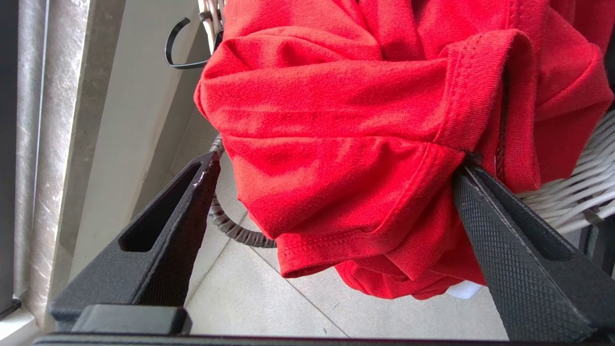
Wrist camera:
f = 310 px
how far the spot at pixel (x=163, y=80) from the spot at pixel (x=98, y=40)
Answer in millimeters. Reply in plain English. I'd say 165 millimeters.
Answer this for the image: the spot at pixel (x=21, y=214) closer to the camera than the spot at pixel (x=91, y=240)? Write 1 for yes and 0 for no. 1
So how far away from us is the spot at pixel (x=98, y=40) in this picture (millimeters)? Reply in plain English. The camera is 422 millimeters from the spot at pixel (x=98, y=40).
Find out if the spot at pixel (x=64, y=147) is farther than 910 millimeters from the camera
Write 1 for yes and 0 for no. 0
